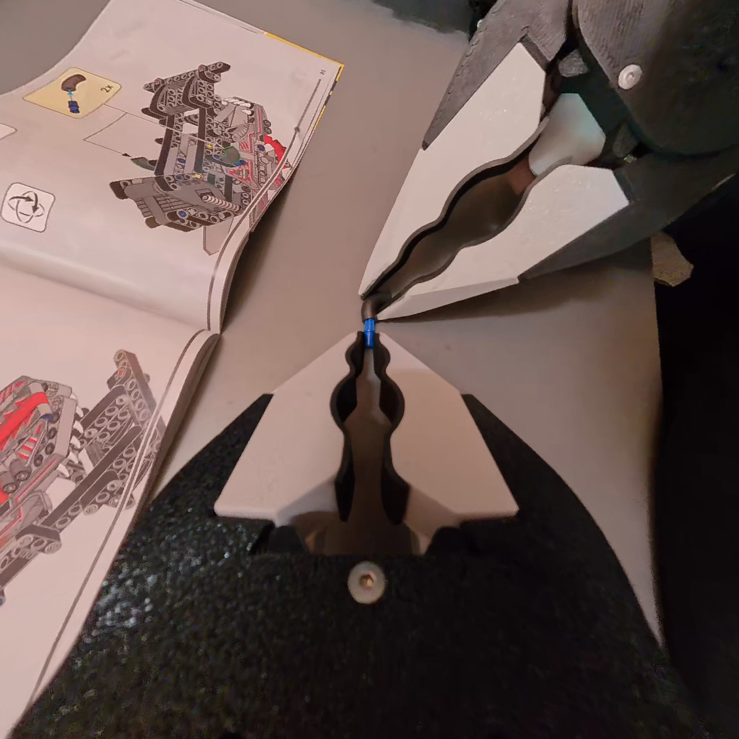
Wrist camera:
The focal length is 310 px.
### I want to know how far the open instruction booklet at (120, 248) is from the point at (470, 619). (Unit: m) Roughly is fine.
About 0.17 metres, straight-line.

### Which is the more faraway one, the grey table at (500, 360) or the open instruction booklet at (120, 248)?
The grey table.

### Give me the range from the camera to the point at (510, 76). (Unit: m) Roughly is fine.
Around 0.10 metres.

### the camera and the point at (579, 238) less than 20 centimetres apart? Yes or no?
Yes.

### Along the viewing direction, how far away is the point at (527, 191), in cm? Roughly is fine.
Estimated at 11 centimetres.

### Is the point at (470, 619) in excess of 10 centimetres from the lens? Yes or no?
No.

